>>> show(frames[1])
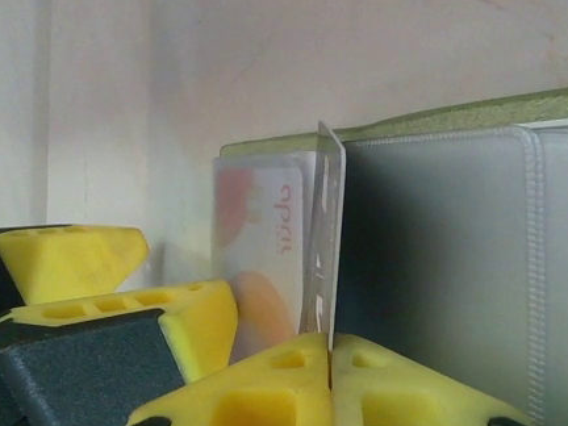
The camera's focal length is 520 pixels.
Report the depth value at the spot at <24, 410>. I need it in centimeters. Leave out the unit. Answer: 12.3
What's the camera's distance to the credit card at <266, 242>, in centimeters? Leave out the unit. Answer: 14.8
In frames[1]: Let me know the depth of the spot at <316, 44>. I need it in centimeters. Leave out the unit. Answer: 14.6
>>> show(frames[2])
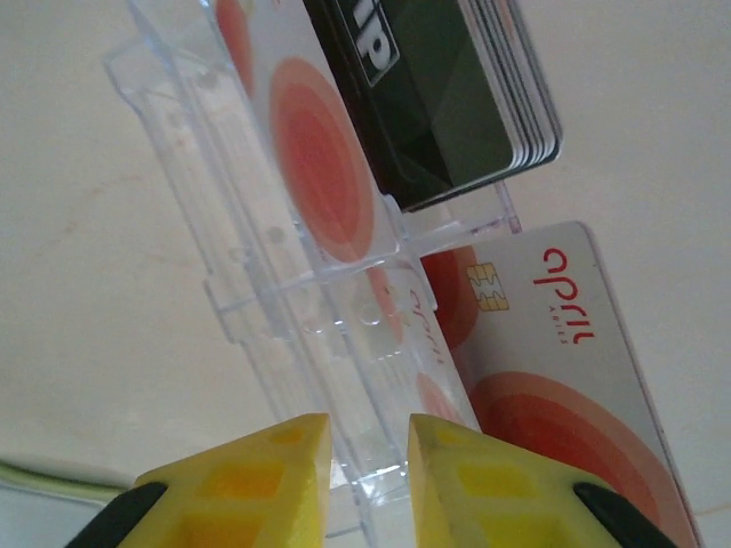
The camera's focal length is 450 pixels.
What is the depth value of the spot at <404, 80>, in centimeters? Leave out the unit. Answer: 8.8
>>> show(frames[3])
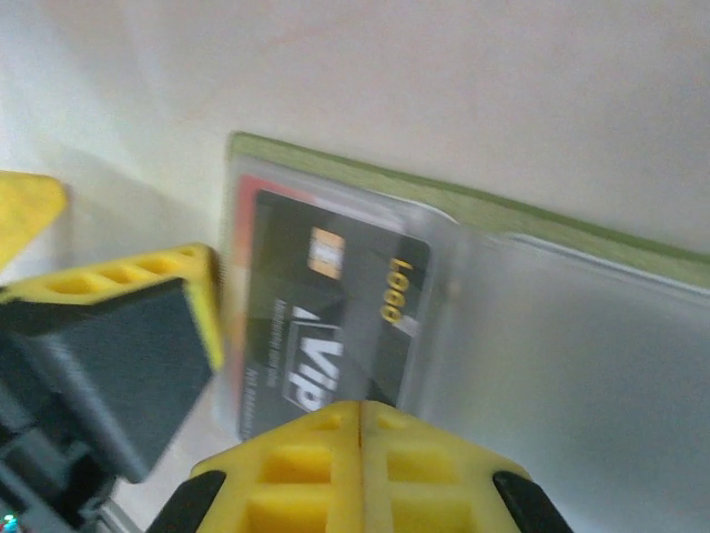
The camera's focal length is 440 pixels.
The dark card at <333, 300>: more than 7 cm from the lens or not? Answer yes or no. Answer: Yes.
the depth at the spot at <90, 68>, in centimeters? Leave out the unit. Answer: 16.6
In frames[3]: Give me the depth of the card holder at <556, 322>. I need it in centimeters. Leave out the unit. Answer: 8.9
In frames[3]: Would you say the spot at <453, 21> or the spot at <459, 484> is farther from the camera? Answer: spot at <453, 21>
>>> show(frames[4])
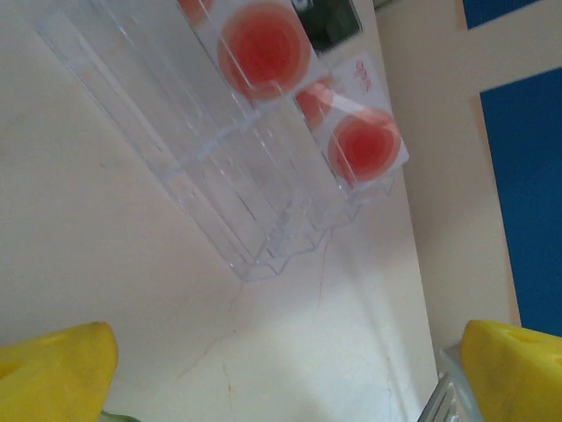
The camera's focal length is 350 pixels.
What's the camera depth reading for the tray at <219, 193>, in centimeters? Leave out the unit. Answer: 25.0
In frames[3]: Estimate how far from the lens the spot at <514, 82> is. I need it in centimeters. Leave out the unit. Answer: 8.7
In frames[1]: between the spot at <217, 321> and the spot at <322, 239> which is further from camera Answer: spot at <217, 321>
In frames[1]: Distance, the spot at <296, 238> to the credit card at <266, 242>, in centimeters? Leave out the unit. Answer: 1.6
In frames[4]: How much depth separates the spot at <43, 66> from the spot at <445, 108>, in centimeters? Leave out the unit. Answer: 45.1
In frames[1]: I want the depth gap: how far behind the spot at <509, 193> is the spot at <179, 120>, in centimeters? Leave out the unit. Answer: 15.4
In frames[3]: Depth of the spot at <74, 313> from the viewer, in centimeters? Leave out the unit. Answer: 9.3
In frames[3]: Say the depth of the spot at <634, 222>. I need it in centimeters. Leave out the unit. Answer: 8.1
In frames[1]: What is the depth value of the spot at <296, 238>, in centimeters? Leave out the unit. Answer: 13.5
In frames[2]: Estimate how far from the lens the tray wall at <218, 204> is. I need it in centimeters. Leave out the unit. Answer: 19.2
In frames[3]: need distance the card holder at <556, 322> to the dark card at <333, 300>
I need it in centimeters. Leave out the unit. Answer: 5.4
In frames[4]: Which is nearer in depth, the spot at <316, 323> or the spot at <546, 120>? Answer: spot at <316, 323>
